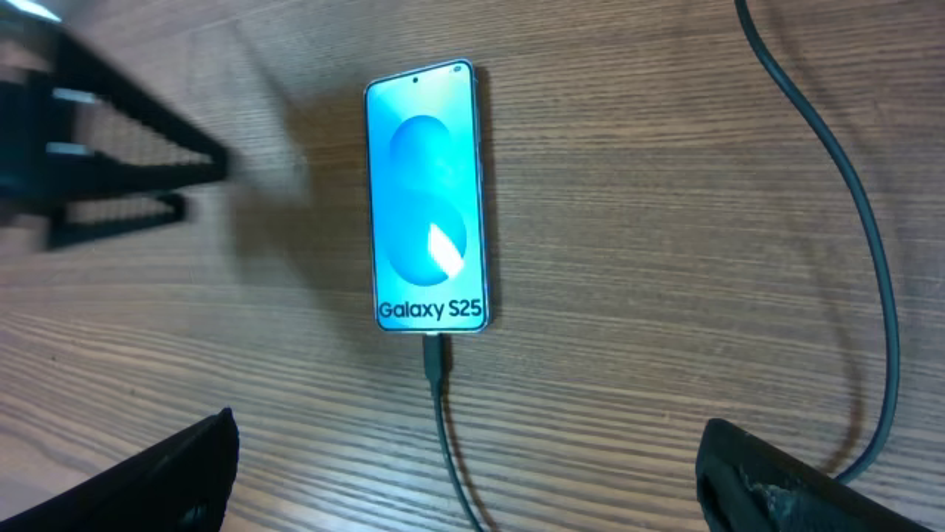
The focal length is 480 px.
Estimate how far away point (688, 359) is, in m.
0.224
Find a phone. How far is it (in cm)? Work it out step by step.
Location: (421, 113)
Opposite edges: (419, 70), (433, 331)
Size in the image = √((433 − 419)² + (331 − 70)²) = 261 px
Physical size ≈ 14.6 cm
Depth = focal length × physical size / size in the image = 480 × 14.6 / 261 = 26.9 cm
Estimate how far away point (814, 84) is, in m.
0.207
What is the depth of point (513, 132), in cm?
25.6
